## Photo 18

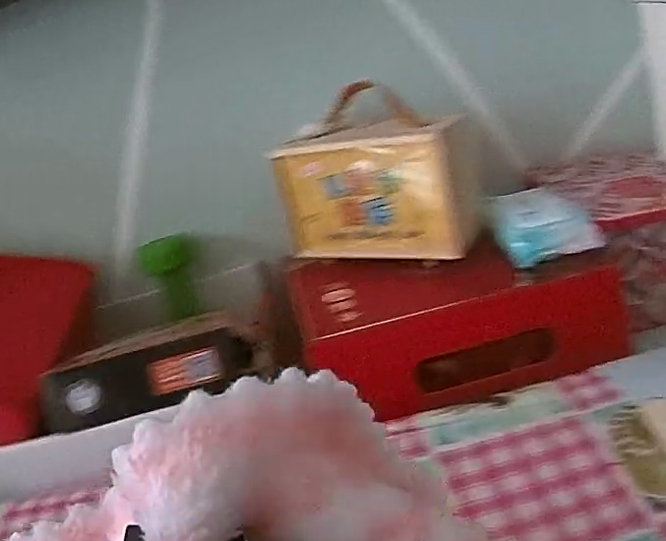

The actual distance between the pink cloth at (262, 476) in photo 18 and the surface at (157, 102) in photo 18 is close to 687 millimeters.
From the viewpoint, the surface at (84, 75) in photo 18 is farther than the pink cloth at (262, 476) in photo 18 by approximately 585 millimeters.
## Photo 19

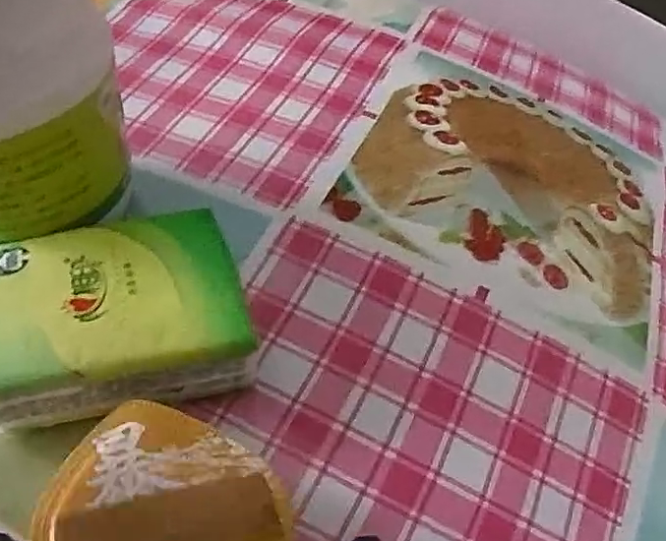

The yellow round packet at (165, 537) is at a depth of 101 millimeters.
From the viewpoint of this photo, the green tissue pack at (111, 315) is 125 millimeters away.
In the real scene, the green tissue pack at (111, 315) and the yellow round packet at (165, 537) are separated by 50 millimeters, point to point.
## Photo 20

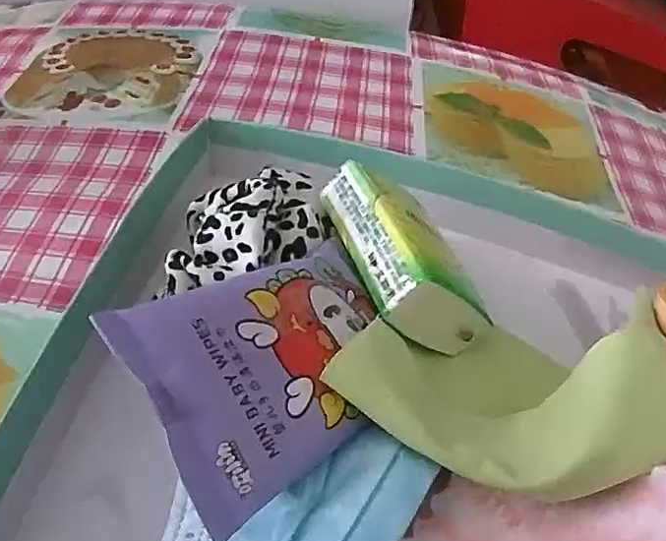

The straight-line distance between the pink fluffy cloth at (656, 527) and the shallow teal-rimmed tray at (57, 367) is 185 millimeters.
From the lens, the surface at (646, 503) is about 145 millimeters away.
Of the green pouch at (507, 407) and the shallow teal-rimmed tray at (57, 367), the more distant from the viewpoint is the green pouch.
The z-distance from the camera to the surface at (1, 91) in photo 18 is 673 millimeters.
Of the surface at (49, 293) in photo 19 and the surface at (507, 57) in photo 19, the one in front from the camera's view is the surface at (49, 293) in photo 19.
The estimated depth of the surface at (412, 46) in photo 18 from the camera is 725 millimeters.
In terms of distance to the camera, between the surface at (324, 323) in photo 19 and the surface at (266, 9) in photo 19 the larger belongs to the surface at (266, 9) in photo 19.
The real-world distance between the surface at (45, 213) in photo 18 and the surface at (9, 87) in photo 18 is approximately 180 millimeters.
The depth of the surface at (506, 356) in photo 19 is 163 millimeters.
